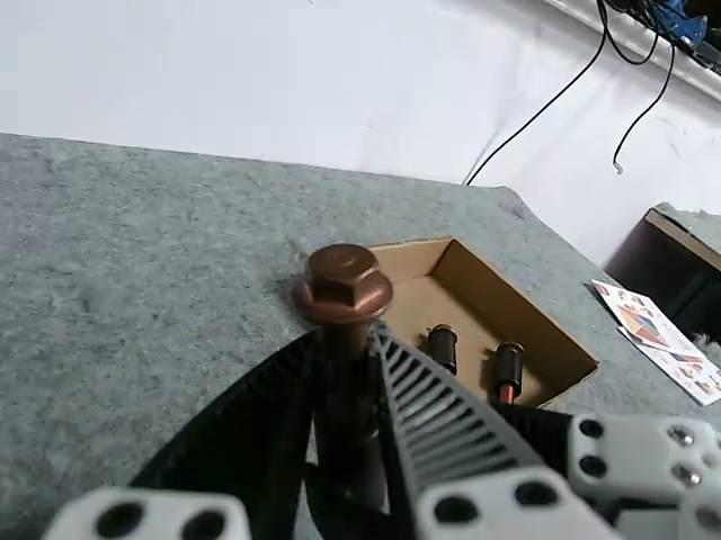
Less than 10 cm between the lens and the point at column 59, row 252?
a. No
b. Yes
a
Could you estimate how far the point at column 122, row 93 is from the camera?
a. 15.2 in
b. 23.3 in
a
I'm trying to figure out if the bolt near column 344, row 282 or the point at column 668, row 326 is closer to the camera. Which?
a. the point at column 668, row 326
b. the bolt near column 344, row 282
b
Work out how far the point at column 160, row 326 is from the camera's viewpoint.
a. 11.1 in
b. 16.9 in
a
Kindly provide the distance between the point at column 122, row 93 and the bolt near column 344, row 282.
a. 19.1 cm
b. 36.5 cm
b
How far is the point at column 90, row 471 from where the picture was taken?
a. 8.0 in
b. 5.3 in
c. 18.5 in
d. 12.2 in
a
